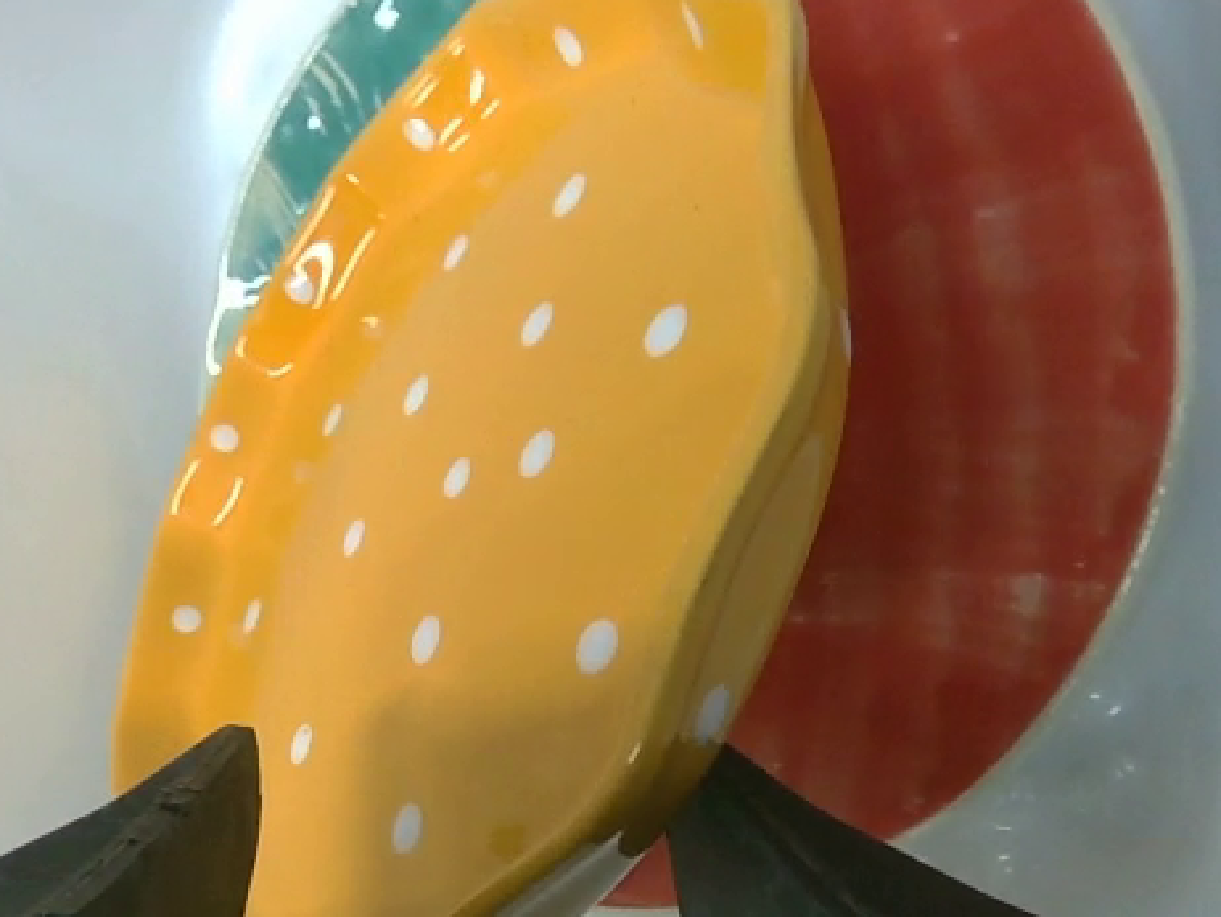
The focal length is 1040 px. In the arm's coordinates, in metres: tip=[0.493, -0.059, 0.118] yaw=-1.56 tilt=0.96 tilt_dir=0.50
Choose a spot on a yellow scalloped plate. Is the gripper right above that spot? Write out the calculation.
Yellow scalloped plate: at (484, 532)
Going straight down, the gripper lands at: (472, 747)
Offset right in the image: about -0.009 m
Offset up in the image: about 0.032 m
Image right, in the arm's axes = (cos(yaw), sin(yaw)) = (cos(-1.56), sin(-1.56)) = (0.011, -1.000)
Image up, in the arm's axes = (-sin(yaw), cos(yaw)) = (1.000, 0.011)
Move = offset right * image right + offset up * image up = -0.009 * (0.011, -1.000) + 0.032 * (1.000, 0.011) = (0.032, 0.009) m
Target = tip + move = (0.493, -0.059) + (0.032, 0.009) = (0.525, -0.050) m
Distance to move = sqrt(0.032^2 + 0.009^2) = 0.033 m
Lined up (within 0.02 m)? 0.033 >= 0.02, so no
